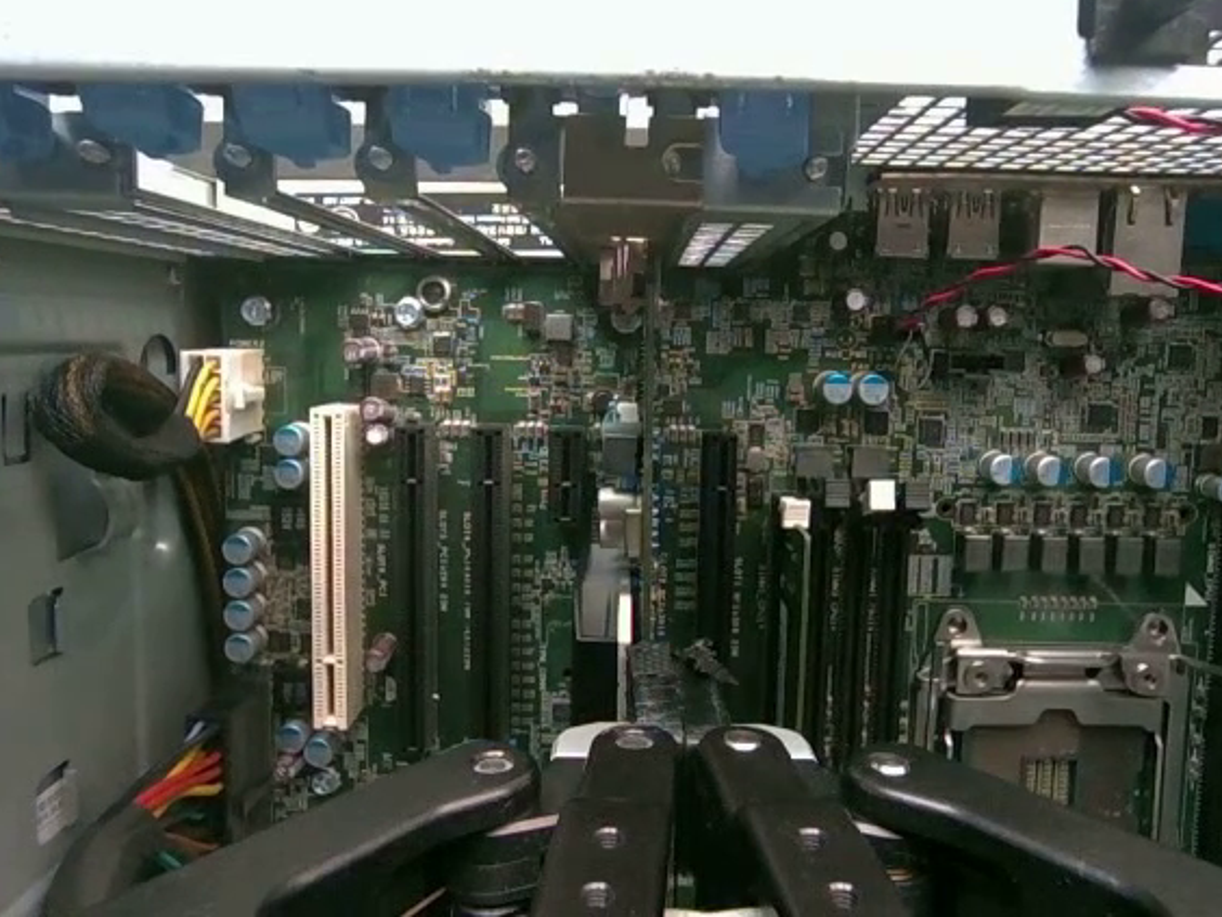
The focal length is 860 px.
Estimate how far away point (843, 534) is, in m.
0.230
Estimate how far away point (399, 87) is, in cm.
10.4
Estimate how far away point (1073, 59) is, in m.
0.079
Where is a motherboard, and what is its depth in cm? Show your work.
Pixel: (902, 514)
Opposite edges: (229, 501), (1218, 536)
Apparent span = √((1218 − 229)² + (536 − 501)²) = 990 px
Actual span ≈ 27.3 cm
Depth = focal length × actual span / apparent span = 860 × 27.3 / 990 = 23.7 cm
